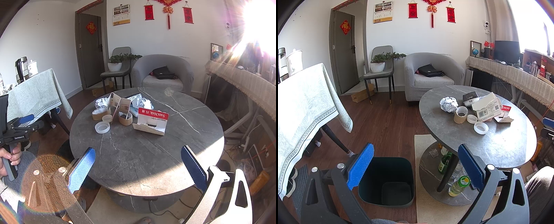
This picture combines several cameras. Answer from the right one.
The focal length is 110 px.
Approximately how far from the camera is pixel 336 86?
176.3 cm

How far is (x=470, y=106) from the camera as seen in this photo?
30.6cm

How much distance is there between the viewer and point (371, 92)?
1.686 metres

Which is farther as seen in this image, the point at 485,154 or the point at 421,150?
the point at 421,150

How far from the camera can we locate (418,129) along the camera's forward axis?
1.013m

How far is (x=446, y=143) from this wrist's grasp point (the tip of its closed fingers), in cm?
10.2

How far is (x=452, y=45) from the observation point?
1.401 meters

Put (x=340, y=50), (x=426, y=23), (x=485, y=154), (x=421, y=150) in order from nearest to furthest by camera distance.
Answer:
(x=485, y=154) < (x=421, y=150) < (x=426, y=23) < (x=340, y=50)

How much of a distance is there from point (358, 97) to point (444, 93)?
1506 mm

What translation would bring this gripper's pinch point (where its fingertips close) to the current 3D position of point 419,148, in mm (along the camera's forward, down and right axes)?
(684, 237, 34)

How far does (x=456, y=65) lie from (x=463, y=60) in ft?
2.114

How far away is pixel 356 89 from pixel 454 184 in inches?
95.91

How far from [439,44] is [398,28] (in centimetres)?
70.4

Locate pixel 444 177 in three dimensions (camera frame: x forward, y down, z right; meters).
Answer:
(0.317, 0.226, 0.106)

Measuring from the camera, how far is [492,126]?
24.0 cm

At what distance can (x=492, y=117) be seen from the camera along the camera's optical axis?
0.715 feet

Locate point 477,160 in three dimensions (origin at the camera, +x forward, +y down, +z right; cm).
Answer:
(7.2, 4.0, 5.3)

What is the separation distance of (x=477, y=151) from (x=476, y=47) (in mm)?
1974

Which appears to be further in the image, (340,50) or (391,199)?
(340,50)

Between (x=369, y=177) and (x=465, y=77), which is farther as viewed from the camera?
(x=465, y=77)

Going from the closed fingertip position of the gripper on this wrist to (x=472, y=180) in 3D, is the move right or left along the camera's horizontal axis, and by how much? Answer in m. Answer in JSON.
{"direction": "right", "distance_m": 0.049}

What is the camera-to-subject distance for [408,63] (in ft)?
3.490

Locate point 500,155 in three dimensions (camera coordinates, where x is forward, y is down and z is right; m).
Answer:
(0.159, 0.088, 0.183)

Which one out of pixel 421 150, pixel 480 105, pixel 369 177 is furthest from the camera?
pixel 421 150

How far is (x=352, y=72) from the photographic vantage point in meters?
2.186

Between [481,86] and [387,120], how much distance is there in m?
1.548

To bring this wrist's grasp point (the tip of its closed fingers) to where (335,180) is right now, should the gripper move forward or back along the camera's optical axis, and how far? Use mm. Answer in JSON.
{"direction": "back", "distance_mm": 85}
